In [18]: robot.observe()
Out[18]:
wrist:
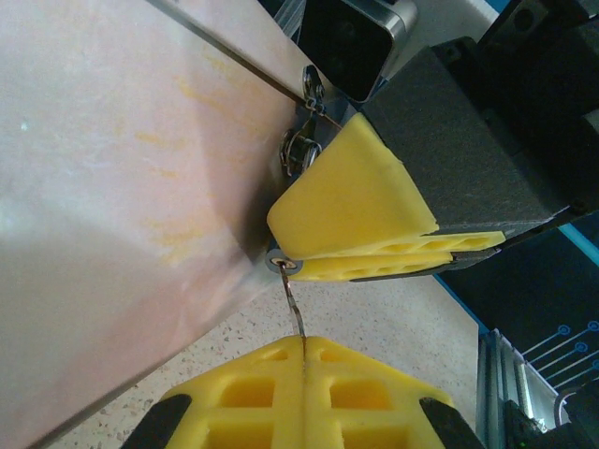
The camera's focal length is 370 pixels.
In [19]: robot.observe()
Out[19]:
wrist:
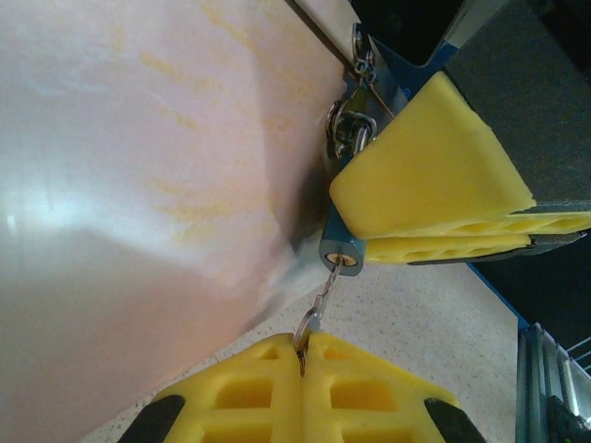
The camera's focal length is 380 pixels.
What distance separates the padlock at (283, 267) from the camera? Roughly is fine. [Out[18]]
11 centimeters

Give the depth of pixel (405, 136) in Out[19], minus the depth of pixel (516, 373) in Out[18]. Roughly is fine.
-50 centimeters

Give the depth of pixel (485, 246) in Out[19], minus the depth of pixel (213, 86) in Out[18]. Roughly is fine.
4 centimeters

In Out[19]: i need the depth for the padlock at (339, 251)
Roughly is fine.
9 centimeters

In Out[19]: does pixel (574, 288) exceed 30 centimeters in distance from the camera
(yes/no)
yes

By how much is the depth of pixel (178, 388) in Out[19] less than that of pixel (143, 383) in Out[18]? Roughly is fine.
13 centimeters

